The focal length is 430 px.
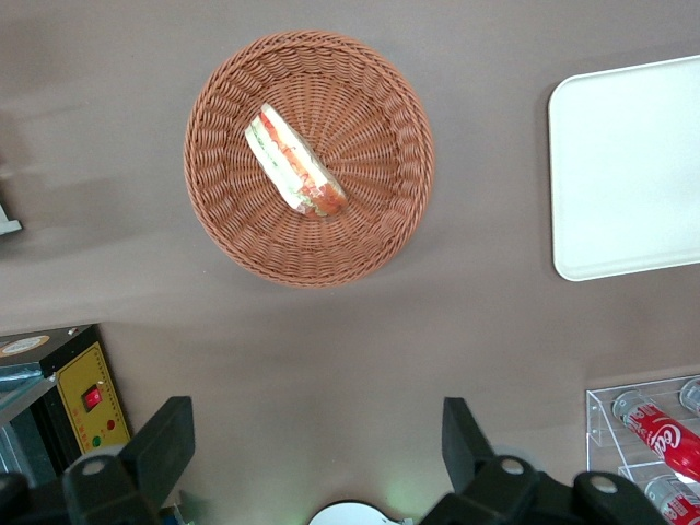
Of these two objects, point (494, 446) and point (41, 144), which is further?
point (494, 446)

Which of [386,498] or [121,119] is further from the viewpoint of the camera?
[386,498]

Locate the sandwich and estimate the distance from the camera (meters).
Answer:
[293, 163], 0.447 meters

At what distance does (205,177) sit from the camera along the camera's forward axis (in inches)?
20.11

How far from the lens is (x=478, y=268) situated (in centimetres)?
58.6

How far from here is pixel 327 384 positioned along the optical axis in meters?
0.629

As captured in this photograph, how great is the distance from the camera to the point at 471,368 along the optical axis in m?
0.624

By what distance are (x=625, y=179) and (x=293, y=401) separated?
554 millimetres

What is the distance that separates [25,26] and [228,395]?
1.753ft

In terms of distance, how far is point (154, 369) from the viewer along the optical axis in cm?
62.1

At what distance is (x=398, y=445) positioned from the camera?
0.657 m

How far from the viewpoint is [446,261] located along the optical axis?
583 millimetres

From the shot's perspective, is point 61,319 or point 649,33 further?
point 61,319

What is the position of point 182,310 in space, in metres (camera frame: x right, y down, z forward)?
(-0.242, 0.059, 0.598)

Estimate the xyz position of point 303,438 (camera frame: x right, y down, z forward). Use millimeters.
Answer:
(-76, 262, 653)

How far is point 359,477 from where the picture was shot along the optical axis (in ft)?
2.203

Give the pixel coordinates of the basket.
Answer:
(373, 220)

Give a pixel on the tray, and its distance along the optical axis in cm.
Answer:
(634, 163), 54.9 cm

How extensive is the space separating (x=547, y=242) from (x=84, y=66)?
63.3 cm

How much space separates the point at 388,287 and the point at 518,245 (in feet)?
0.611
